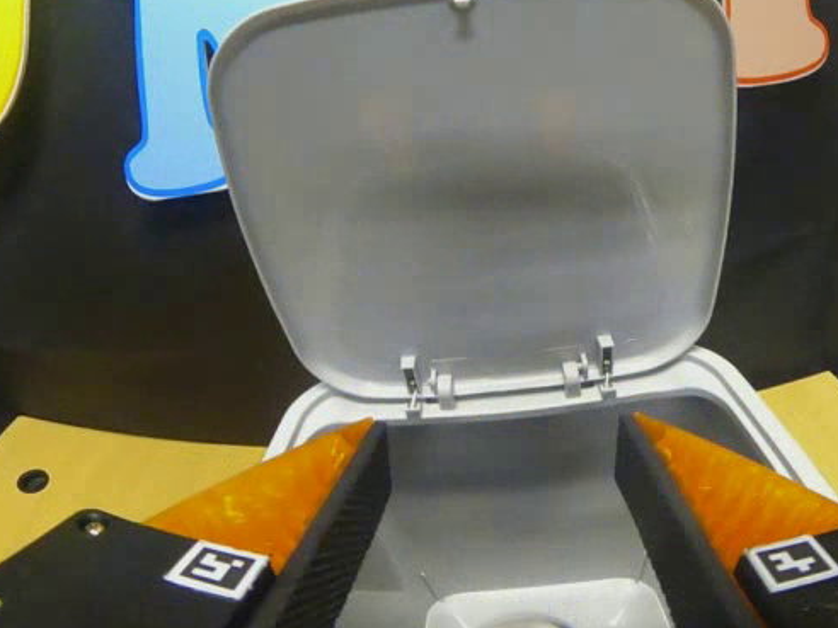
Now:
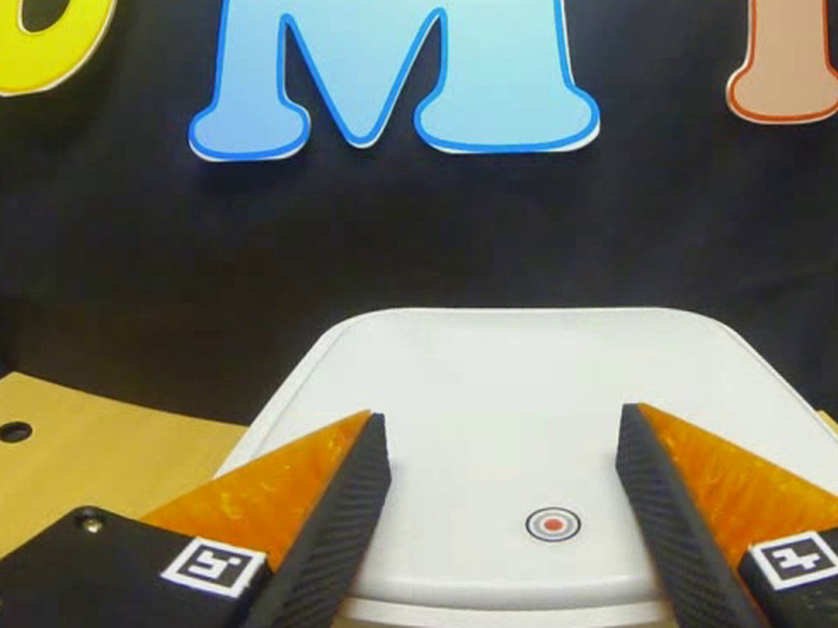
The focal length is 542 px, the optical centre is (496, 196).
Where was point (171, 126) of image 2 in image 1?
[108, 165]
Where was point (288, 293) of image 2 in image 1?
[262, 317]
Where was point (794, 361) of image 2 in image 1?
[795, 324]
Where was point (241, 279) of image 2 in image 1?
[213, 309]
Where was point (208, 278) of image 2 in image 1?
[181, 311]
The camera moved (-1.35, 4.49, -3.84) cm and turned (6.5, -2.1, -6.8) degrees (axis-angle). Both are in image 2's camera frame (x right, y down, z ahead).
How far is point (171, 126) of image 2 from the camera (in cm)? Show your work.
Same point in image 1: (108, 165)
Lens distortion: too large to triangulate
Depth by eye ≈ 42.7 cm
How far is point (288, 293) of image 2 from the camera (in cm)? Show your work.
Same point in image 1: (262, 317)
Lens distortion: too large to triangulate
Depth by eye ≈ 46.4 cm
